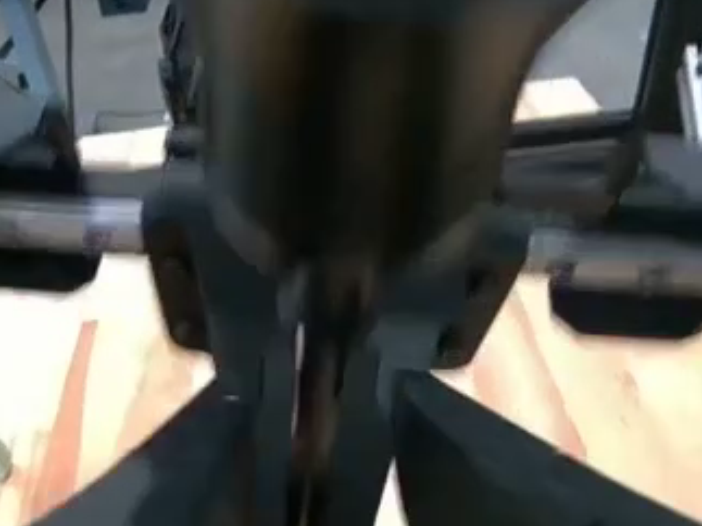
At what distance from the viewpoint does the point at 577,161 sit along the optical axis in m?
0.612

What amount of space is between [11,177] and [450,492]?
10.8cm

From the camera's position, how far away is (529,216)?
14.8 cm

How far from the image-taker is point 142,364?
47.6 centimetres

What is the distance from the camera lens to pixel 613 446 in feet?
1.350

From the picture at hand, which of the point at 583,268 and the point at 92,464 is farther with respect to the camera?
the point at 92,464

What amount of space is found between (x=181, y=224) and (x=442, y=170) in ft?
0.212

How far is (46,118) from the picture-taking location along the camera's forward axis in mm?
138

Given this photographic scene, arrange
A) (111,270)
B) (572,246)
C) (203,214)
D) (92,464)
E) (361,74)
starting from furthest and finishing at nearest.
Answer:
(111,270), (92,464), (572,246), (203,214), (361,74)

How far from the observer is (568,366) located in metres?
0.460

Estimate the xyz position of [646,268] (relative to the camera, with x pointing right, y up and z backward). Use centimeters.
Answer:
(6.0, -0.1, -15.2)

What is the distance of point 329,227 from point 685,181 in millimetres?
83

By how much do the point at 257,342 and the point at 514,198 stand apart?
0.199 ft

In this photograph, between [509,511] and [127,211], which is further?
[127,211]

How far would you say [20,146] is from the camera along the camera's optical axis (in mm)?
133

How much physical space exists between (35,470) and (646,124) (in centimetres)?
53.1

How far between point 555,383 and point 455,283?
32.9cm

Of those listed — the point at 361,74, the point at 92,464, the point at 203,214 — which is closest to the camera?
the point at 361,74

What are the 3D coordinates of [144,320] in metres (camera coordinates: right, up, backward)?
(-0.154, -0.043, -0.510)

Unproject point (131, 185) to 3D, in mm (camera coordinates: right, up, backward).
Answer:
(-44, 16, -138)

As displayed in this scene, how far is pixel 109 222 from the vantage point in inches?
5.42

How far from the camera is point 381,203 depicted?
7.5 centimetres

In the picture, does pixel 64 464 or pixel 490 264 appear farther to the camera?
pixel 64 464
